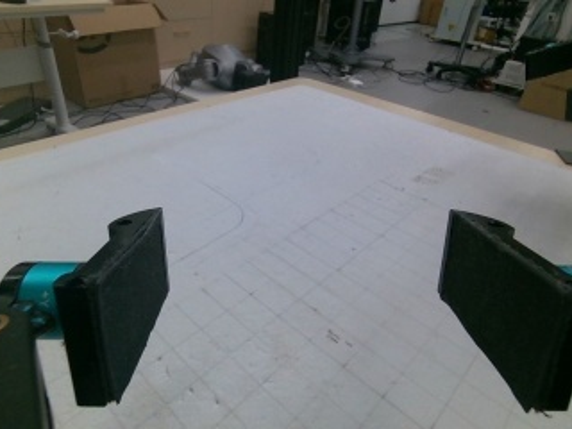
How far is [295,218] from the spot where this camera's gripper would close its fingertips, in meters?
0.204

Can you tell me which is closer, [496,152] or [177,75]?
[496,152]

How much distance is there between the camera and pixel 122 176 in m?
0.351

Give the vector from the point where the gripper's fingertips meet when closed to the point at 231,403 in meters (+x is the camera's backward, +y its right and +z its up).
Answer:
(-0.071, -0.030, -0.083)

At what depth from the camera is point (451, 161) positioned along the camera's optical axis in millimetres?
437

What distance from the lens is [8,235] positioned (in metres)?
0.269

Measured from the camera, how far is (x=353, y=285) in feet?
0.855

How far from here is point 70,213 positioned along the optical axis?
0.297 metres

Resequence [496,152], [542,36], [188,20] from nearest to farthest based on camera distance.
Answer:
1. [496,152]
2. [188,20]
3. [542,36]

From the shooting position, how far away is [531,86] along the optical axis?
9.079ft

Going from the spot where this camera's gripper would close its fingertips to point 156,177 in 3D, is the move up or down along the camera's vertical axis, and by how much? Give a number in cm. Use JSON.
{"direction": "up", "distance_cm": 4.1}

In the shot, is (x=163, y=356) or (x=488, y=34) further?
(x=488, y=34)

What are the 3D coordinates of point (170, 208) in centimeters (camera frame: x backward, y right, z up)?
(-31.5, -9.5, 0.5)

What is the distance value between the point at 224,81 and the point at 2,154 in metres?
2.241

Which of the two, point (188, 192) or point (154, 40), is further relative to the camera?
point (154, 40)

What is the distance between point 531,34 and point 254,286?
12.897ft

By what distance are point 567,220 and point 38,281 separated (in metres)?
0.407

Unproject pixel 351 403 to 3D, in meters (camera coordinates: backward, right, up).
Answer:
(-0.191, 0.032, -0.092)

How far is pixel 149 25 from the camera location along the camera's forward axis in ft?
7.277

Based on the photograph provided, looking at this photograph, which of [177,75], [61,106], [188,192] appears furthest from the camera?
[177,75]

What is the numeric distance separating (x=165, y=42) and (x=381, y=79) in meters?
1.719

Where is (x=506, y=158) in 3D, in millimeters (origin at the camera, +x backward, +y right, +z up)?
(-455, 252, 64)

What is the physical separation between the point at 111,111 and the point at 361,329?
232.3cm

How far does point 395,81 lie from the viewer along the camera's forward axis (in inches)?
126.41

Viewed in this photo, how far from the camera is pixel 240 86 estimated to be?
8.095 feet

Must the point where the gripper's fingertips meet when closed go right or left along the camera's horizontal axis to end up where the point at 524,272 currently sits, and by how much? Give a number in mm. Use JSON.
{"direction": "right", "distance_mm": 41}

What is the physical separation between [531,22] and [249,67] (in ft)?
8.104
